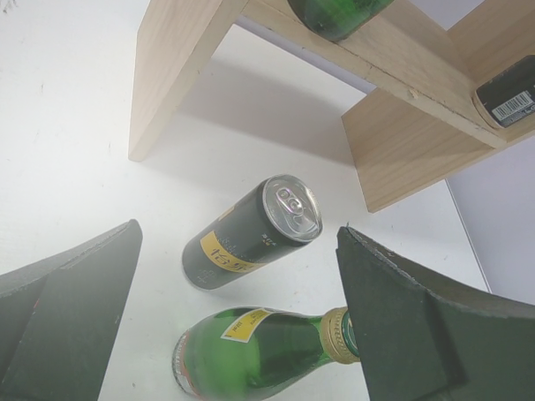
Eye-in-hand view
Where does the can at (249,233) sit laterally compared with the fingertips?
Should be 0.004 m right.

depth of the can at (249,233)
Around 0.253 m.

